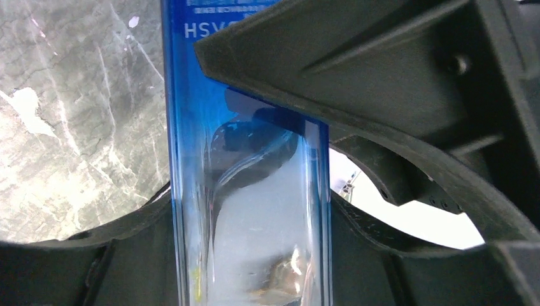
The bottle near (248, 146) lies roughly 6 centimeters from the fingertips.
